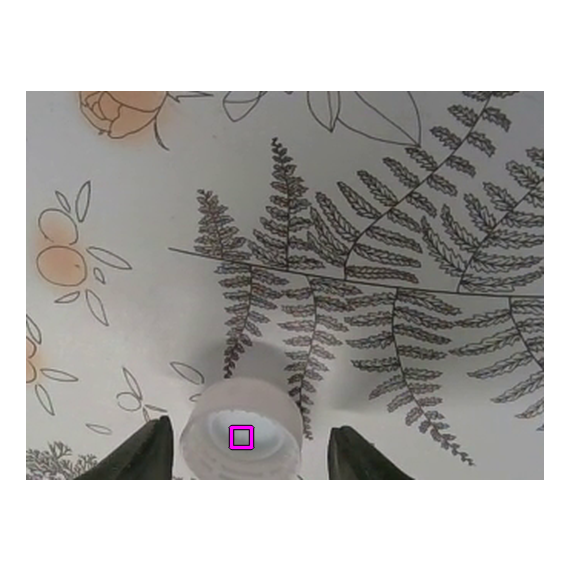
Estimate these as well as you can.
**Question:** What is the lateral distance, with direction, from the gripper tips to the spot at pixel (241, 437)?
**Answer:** About 0.002 m to the left.

